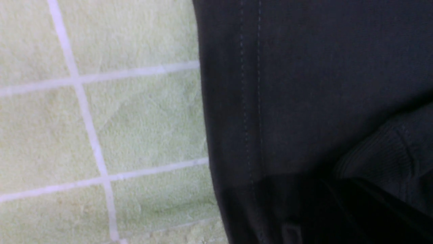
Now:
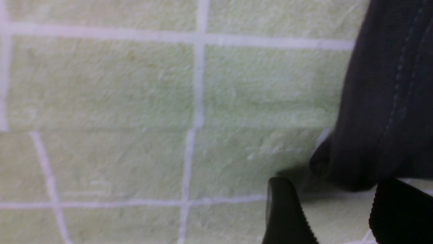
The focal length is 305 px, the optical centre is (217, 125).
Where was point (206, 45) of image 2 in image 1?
[111, 182]
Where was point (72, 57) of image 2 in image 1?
[17, 212]
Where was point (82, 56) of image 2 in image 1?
[23, 209]
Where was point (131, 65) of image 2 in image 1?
[60, 207]
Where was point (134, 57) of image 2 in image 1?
[60, 202]
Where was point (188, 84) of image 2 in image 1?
[106, 210]
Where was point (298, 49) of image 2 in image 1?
[179, 169]
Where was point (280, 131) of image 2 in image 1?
[193, 226]
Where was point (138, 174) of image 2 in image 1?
out of view
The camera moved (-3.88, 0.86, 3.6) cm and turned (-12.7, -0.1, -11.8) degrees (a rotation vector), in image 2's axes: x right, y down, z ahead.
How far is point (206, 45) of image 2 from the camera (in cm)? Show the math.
Match in image 1: (111, 182)
Lens distortion: small
Without the rotation = (111, 182) rotated by (12.7, 0.1, 11.8) degrees = (110, 92)
Parallax in x = 110 - 206 = -96 px
Pixels from centre = 110 - 217 = -107 px
Depth = (focal length * move right - pixels from centre * move ahead) / parallax = (305 * (-3.88) - (-107) * 3.6) / (-96) = (-1183.4 - (-385.2)) / (-96) = -798.2 / (-96) = 8.3 cm
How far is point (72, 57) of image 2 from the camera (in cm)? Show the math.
Match in image 1: (17, 212)
Lens distortion: small
Without the rotation = (17, 212) rotated by (12.7, 0.1, 11.8) degrees = (16, 101)
Parallax in x = 16 - 72 = -56 px
Pixels from centre = 16 - 217 = -201 px
Depth = (focal length * move right - pixels from centre * move ahead) / parallax = (305 * (-3.88) - (-201) * 3.6) / (-56) = (-1183.4 - (-723.6)) / (-56) = -459.8 / (-56) = 8.2 cm
